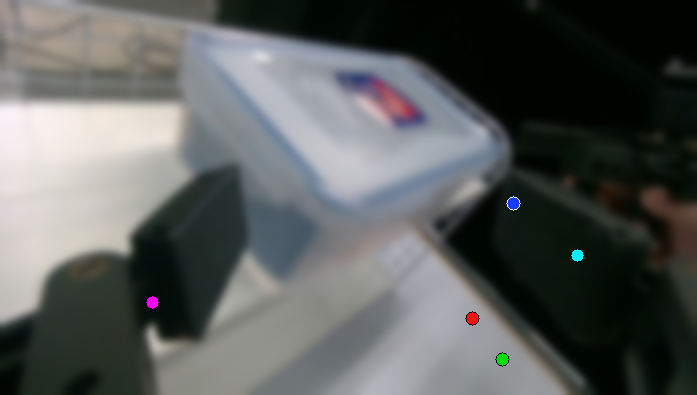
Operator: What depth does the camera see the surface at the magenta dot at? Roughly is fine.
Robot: 7 centimetres.
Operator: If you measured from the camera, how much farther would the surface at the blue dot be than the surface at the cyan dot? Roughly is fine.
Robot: 2 centimetres.
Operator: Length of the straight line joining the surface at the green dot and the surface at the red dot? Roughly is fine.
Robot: 7 centimetres.
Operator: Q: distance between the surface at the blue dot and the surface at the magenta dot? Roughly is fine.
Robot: 9 centimetres.
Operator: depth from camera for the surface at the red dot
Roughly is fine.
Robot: 54 centimetres.
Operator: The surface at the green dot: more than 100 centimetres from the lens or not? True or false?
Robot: False.
